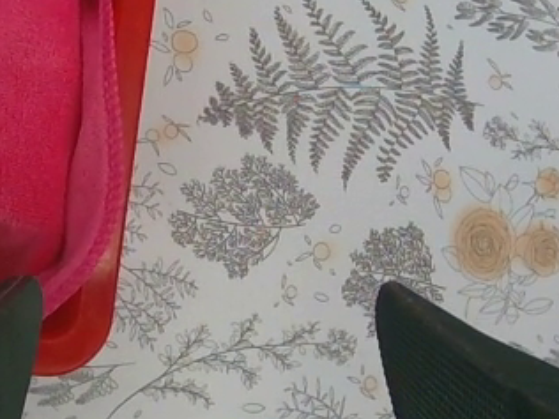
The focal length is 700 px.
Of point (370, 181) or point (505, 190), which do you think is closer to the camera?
point (370, 181)

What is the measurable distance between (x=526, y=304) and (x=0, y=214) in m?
0.30

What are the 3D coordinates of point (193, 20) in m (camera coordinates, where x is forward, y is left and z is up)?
(0.328, 0.041, 0.090)

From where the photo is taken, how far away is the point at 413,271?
0.37 meters

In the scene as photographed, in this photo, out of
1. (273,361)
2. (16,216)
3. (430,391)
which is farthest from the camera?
(273,361)

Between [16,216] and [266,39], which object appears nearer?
[16,216]

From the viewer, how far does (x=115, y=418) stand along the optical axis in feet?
1.00

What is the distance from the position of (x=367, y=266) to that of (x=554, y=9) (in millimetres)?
195

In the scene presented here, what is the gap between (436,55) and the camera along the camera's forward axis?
0.38 metres

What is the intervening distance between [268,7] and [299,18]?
18 mm

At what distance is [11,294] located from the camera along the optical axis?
0.13 meters

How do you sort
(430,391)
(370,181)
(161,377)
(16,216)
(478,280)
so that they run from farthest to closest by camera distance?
(478,280), (370,181), (161,377), (16,216), (430,391)

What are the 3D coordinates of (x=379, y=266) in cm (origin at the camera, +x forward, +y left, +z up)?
(36.2, -5.0, -2.9)

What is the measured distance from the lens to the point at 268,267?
33.7 cm

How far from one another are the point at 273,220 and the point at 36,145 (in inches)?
5.74

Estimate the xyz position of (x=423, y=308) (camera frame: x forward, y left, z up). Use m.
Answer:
(0.127, -0.026, -0.018)

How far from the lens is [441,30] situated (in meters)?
0.39

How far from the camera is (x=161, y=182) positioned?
0.32 meters

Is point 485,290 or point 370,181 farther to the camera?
point 485,290

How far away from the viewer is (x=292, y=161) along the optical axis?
34.5cm

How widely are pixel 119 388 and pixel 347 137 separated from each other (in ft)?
0.55

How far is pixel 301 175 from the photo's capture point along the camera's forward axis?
347 mm
